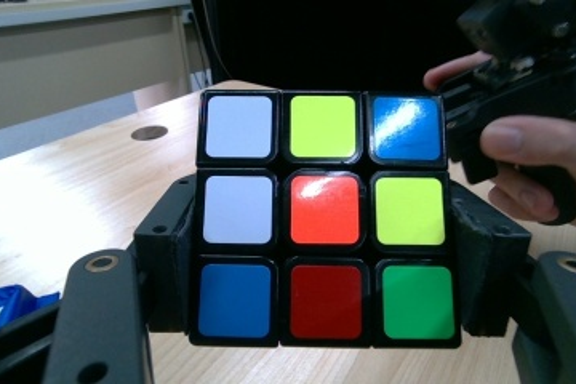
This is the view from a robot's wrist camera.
Prompt: Would you mind estimating how wide the cube @ (324,220) is, in cm?
Response: 6.1 centimeters.

Prompt: Estimate depth: the cube @ (324,220). Use cm.
Response: 8.3 centimeters.

